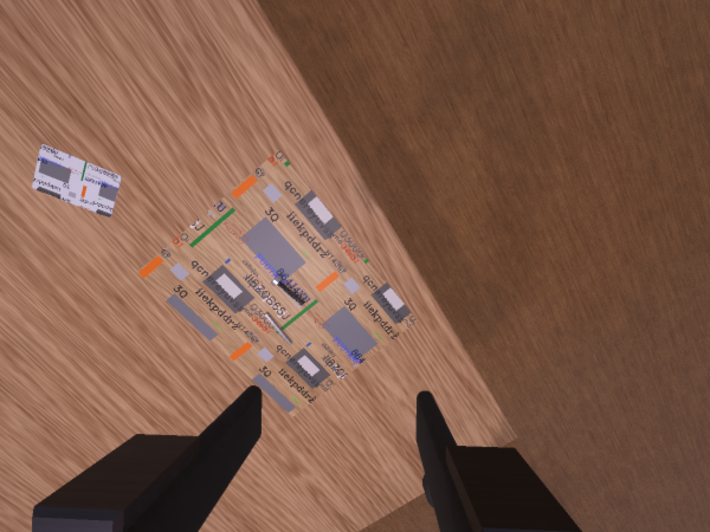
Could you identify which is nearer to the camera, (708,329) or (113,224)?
(113,224)

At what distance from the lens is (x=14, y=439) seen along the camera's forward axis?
1.294 feet

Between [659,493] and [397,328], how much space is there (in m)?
2.363

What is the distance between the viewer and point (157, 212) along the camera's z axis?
1.129ft

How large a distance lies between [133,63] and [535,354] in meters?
1.579

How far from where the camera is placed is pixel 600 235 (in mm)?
1154

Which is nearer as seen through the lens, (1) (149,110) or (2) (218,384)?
(1) (149,110)

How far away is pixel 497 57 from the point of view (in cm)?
97.9

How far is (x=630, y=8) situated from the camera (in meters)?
0.975

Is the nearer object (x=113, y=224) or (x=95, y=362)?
(x=113, y=224)

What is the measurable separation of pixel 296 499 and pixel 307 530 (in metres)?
0.071

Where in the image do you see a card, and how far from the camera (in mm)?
[76,181], 330 mm

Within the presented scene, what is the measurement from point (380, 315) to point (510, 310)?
104.7 centimetres

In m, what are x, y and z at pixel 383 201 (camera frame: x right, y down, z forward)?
(0.113, -0.248, 1.059)

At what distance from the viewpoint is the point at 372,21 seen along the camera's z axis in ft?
3.052

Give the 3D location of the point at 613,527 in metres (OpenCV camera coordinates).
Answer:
(1.511, 1.535, 1.547)

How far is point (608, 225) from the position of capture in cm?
114.6

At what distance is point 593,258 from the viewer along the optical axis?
1.174 metres

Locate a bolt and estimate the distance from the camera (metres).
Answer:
(286, 290), 0.363 metres
